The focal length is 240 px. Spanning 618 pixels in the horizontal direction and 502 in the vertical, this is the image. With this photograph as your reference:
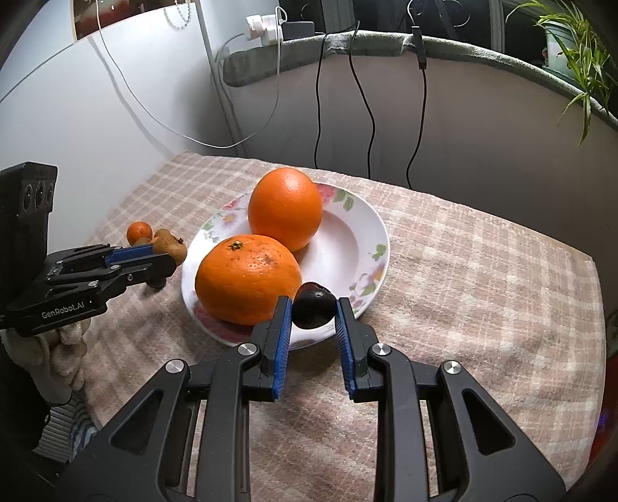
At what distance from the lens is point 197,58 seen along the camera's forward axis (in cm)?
40.0

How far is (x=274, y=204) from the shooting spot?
0.18 metres

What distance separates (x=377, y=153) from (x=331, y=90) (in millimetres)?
143

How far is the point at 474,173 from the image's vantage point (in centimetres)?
31.2

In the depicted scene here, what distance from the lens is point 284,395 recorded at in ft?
0.46

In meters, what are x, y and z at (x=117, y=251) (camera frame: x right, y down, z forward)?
(-0.164, 0.006, 0.153)

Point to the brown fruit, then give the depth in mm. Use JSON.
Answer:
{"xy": [171, 247], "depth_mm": 163}

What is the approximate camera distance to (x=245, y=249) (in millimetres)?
148

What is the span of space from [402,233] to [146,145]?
0.53 m

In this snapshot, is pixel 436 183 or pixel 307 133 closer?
pixel 436 183

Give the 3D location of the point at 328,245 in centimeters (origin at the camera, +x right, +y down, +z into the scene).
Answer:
(1.6, 0.1, 21.8)

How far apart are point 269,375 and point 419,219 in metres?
0.23

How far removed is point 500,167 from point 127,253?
19.18 inches

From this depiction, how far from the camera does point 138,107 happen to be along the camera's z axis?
0.34 meters

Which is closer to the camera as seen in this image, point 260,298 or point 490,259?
point 260,298

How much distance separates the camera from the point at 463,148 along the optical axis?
0.30m

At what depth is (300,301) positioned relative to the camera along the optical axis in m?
0.12

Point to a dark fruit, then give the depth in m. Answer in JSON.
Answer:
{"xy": [313, 305], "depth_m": 0.113}
